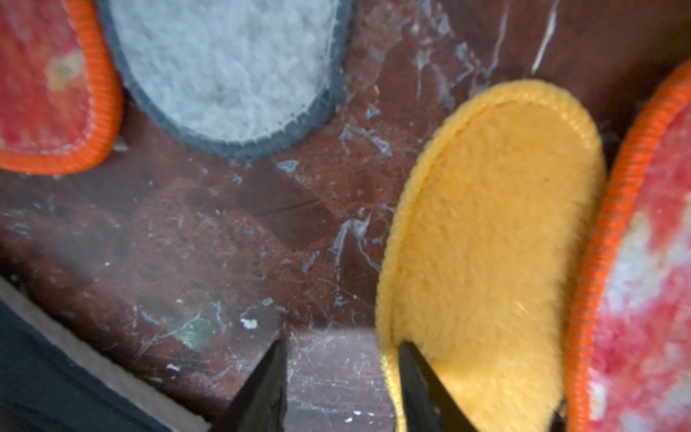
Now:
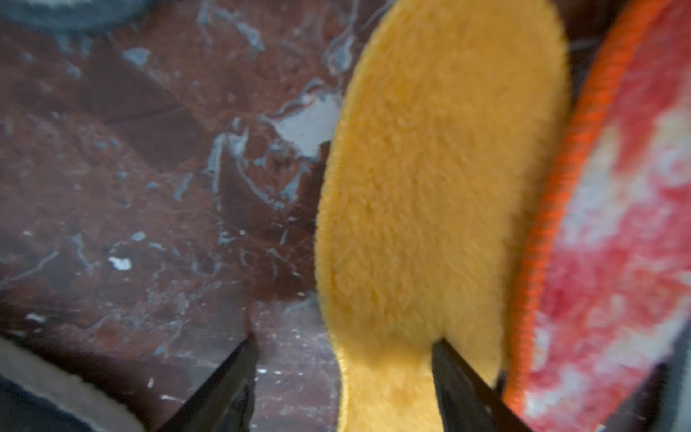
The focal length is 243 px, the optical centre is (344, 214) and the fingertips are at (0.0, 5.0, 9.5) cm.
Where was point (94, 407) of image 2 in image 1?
out of view
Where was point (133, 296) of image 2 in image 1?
[255, 349]
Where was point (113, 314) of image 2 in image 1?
[236, 365]
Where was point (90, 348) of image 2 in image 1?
[213, 392]
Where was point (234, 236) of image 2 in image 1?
[347, 300]
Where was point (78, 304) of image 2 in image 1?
[209, 356]
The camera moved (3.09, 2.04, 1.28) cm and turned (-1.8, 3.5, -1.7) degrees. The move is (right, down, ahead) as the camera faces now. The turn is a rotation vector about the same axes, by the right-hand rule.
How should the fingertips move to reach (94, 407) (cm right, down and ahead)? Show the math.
Same point in image 1: out of view, so can't triangulate
Depth by eye ≈ 9.1 cm
Right of the camera ≈ -9.4 cm
Down from the camera ≈ 6.8 cm
Offset = (right, down, depth) − fingertips = (-9.4, 6.8, 9.1) − (0.0, 5.0, 9.5) = (-9.4, 1.8, -0.4) cm
If I closed now, would that point be between the fingertips? no
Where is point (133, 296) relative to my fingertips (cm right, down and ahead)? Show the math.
Same point in image 1: (255, 349)
Lens distortion: small
Without the rotation = (255, 349) rotated by (1.8, -3.5, 1.7) degrees = (235, 339)
Disparity in x = 235 − 133 = 102 px
Pixels from centre = 235 − 344 = -109 px
Depth = (focal length × move right − pixels from centre × move ahead) ÷ disparity = (243 × 3.09 − (-109) × 1.28) ÷ 102 = (750.87 − (-139.52)) ÷ 102 = 890.39 ÷ 102 = 8.7 cm
Right of the camera = (x − centre x) × depth ÷ focal length = (133 − 344) × 8.7 ÷ 243 = -7.6 cm
Down from the camera = (y − centre y) × depth ÷ focal length = (296 − 214) × 8.7 ÷ 243 = 2.9 cm
Offset = (right, down, depth) − fingertips = (-7.6, 2.9, 8.7) − (0.0, 5.0, 9.5) = (-7.6, -2.1, -0.8) cm
If I closed now, would that point be between the fingertips? no
